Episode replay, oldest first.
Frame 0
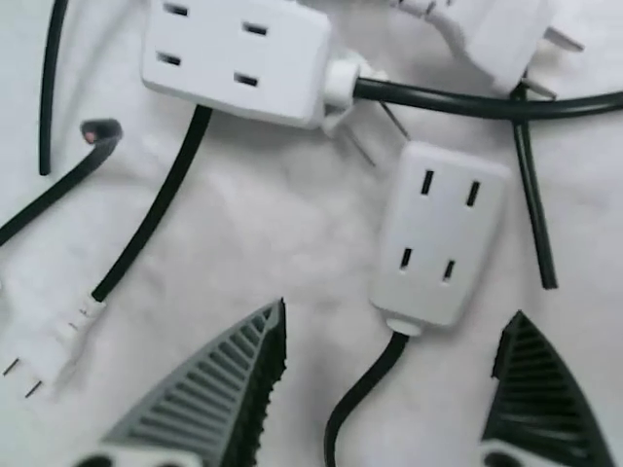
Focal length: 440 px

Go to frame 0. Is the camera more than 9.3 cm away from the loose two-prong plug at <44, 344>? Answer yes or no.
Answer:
yes
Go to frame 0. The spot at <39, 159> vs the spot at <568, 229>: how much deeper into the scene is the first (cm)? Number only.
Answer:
3.3
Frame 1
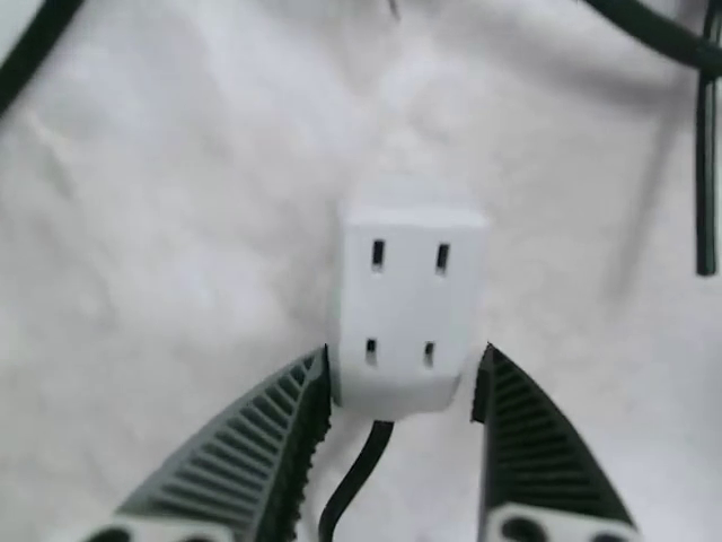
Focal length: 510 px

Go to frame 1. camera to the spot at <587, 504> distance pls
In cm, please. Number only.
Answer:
7.9
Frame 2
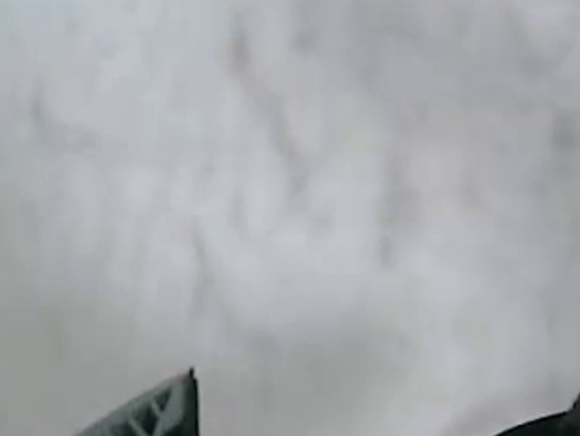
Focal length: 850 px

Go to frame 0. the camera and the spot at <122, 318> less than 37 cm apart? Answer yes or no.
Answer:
yes
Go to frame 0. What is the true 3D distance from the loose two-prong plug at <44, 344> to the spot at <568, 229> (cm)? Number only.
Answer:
20.3
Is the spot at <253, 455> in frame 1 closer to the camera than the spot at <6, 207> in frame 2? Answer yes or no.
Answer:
yes
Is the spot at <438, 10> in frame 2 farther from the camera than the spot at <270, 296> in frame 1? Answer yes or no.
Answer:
yes
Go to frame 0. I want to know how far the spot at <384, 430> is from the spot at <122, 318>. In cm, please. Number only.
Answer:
11.0
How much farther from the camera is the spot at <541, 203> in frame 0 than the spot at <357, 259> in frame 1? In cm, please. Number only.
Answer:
3.0
